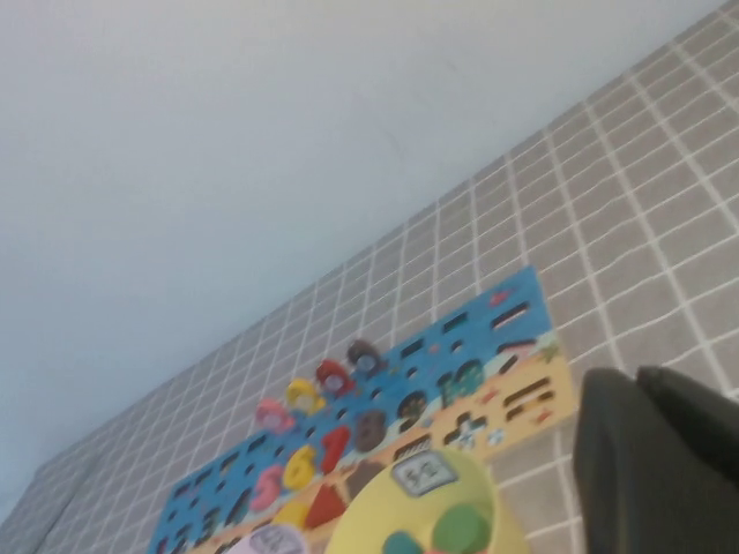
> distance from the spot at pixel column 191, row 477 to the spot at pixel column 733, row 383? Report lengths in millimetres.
approximately 535 mm
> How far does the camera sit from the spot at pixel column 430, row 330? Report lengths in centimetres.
approximately 59.0 cm
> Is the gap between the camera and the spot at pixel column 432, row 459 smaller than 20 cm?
no
